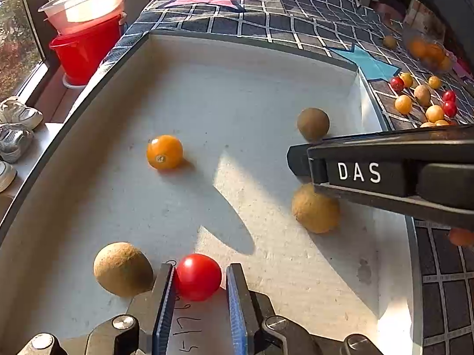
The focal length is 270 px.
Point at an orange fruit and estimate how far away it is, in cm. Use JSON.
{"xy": [164, 152], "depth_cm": 15.4}
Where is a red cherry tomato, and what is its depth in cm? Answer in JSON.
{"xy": [198, 276], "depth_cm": 11.1}
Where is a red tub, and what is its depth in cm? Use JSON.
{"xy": [87, 32], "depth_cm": 81.6}
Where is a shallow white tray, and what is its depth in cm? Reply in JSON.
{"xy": [242, 49], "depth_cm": 22.3}
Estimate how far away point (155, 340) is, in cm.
7.4
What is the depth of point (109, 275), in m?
0.11
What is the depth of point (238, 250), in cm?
13.9
